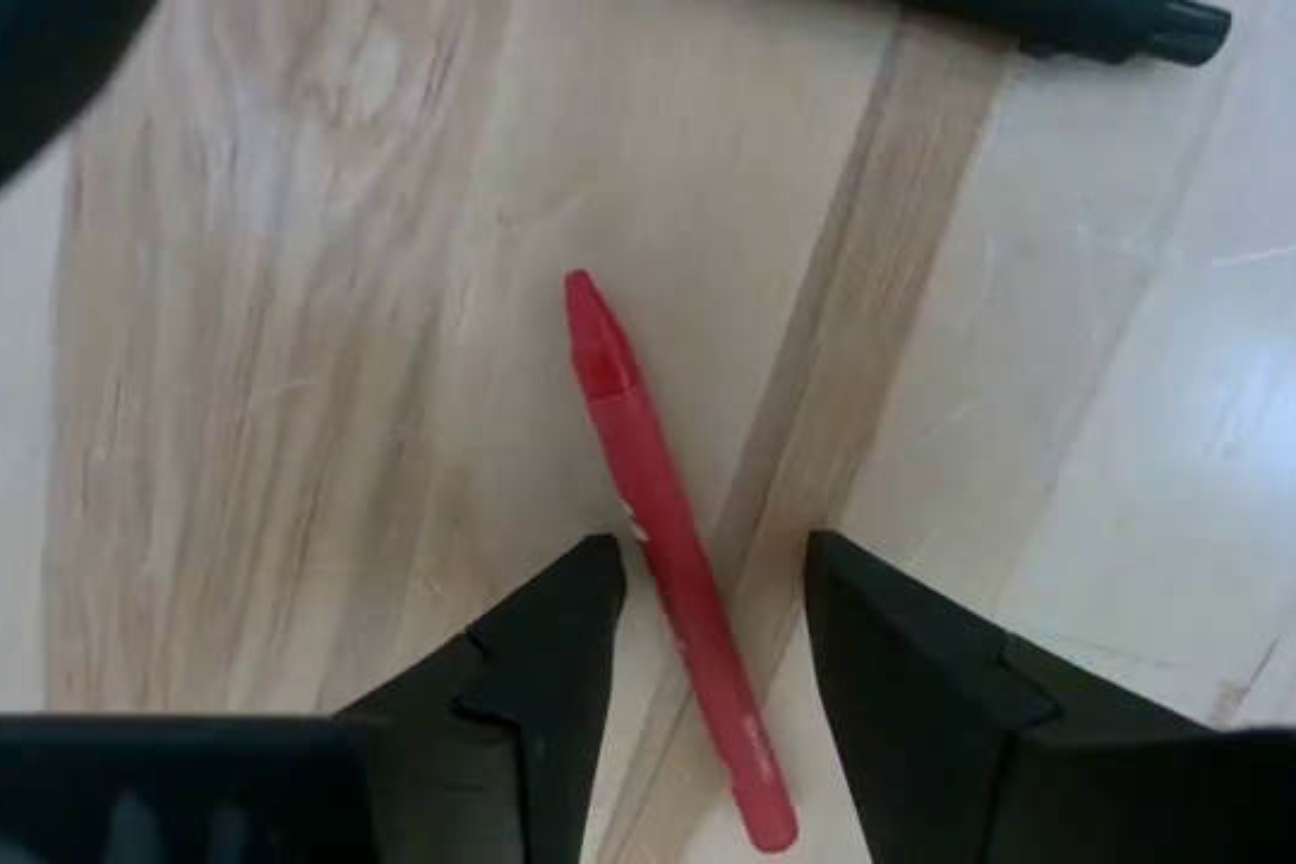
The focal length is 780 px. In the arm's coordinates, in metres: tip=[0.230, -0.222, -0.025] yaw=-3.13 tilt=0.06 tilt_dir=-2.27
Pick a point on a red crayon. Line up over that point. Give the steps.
Red crayon: at (661, 577)
Going straight down, the gripper lands at: (713, 575)
Offset right in the picture ≈ -0.008 m
Offset up in the picture ≈ 0.008 m
Picture right, in the arm's axes = (cos(yaw), sin(yaw)) = (cos(-3.13), sin(-3.13)) = (-1.000, -0.012)
Picture up, in the arm's axes = (-sin(yaw), cos(yaw)) = (0.012, -1.000)
Move = offset right × picture right + offset up × picture up = -0.008 × (-1.000, -0.012) + 0.008 × (0.012, -1.000) = (0.008, -0.008) m
Goal = tip + move = (0.230, -0.222) + (0.008, -0.008) = (0.238, -0.230) m
Distance to move = √(0.008² + (-0.008)²) = 0.011 m
Lined up to begin with (within 0.02 m)? 0.011 < 0.02, so yes
